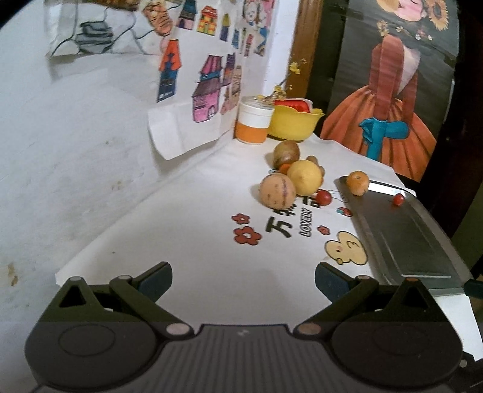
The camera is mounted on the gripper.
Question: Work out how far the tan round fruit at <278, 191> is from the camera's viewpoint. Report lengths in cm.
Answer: The depth is 28.2 centimeters.

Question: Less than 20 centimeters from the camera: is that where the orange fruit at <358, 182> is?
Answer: no

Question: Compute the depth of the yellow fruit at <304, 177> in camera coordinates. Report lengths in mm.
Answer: The yellow fruit at <304, 177> sits about 315 millimeters away.

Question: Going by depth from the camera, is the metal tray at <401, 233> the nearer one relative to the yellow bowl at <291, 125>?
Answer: yes

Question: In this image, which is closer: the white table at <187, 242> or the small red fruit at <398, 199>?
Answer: That's the white table.

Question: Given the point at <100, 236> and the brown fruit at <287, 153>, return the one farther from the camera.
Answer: The brown fruit at <287, 153> is further.

